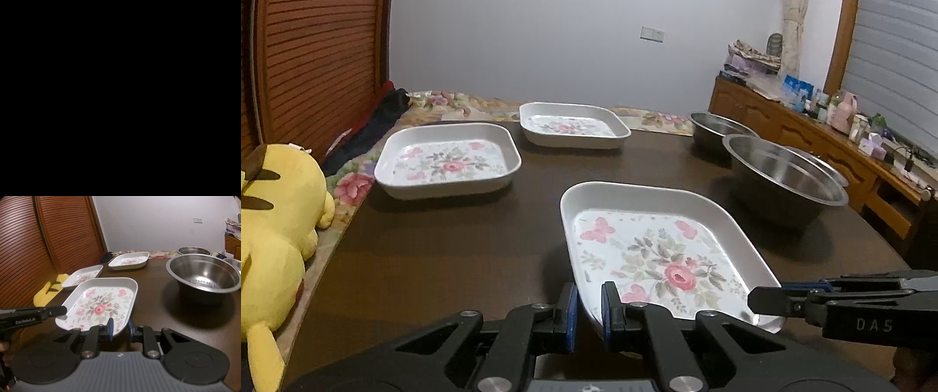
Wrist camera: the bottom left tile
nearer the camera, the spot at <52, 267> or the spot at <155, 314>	spot at <155, 314>
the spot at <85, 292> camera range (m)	0.226
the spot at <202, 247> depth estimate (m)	1.502
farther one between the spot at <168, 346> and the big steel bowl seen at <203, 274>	big steel bowl seen at <203, 274>
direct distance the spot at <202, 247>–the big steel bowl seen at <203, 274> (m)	1.985
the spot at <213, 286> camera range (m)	0.191
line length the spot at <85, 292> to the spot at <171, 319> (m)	0.173
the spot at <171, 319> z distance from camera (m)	0.163
